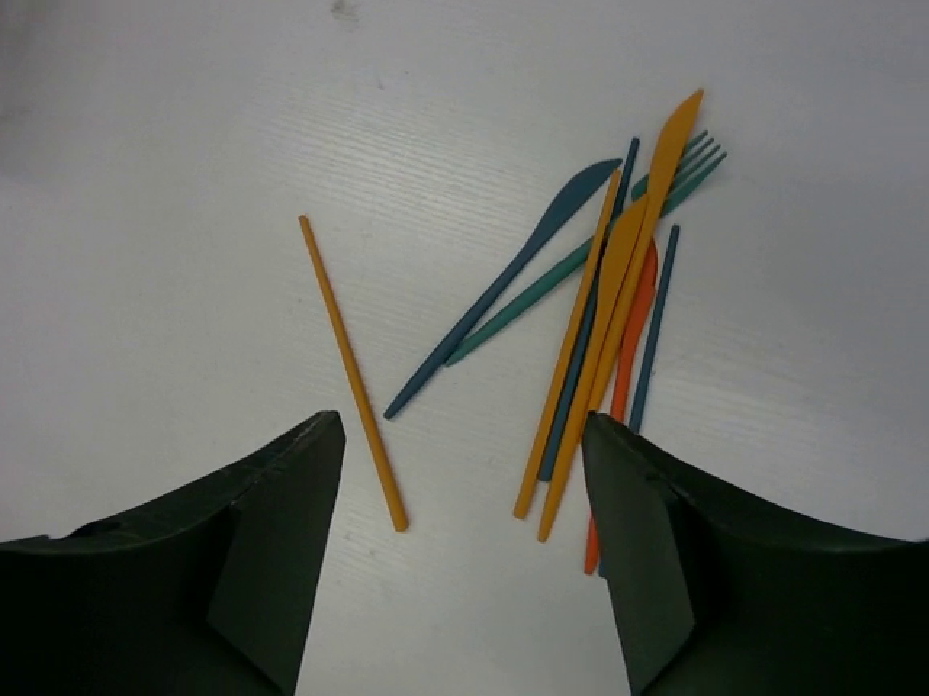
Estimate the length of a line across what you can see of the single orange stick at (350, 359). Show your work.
Real span ≈ 18.7 cm
Endpoints: (305, 215), (404, 531)
Apparent span = √((404 - 305)² + (531 - 215)²) = 331 px
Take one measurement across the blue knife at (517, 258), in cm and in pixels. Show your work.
Real span ≈ 17.2 cm
Endpoints: (393, 399), (604, 161)
Apparent span = √((604 - 393)² + (399 - 161)²) = 318 px
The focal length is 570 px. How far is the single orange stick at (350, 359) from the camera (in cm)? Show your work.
Distance from the camera = focal length · real span / apparent span = 570 · 18.7 / 331 = 32.2 cm
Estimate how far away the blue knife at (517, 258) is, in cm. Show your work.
Distance from the camera = focal length · real span / apparent span = 570 · 17.2 / 318 = 30.8 cm
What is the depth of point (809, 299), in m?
0.284
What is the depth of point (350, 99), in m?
0.328
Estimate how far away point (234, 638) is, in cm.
7.8
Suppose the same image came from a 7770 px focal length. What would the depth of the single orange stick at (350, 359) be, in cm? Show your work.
Distance from the camera = focal length · real span / apparent span = 7770 · 18.7 / 331 = 439.0 cm
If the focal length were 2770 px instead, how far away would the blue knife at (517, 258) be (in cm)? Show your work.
Distance from the camera = focal length · real span / apparent span = 2770 · 17.2 / 318 = 149.8 cm
